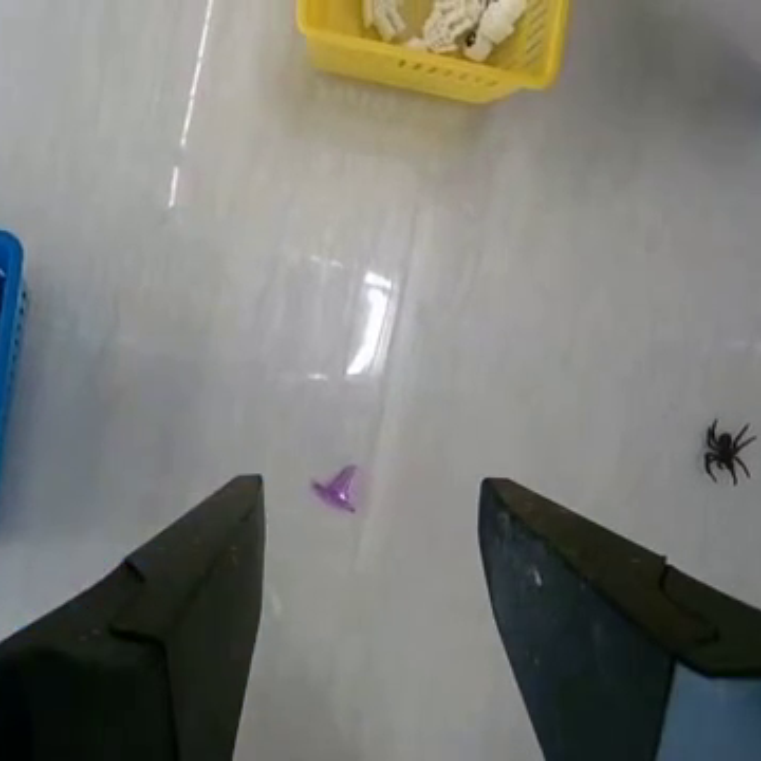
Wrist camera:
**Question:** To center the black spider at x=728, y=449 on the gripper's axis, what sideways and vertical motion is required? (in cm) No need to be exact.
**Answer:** 21 centimeters to the right, 10 centimeters down

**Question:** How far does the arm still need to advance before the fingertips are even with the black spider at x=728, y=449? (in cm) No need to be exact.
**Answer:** 23 centimeters

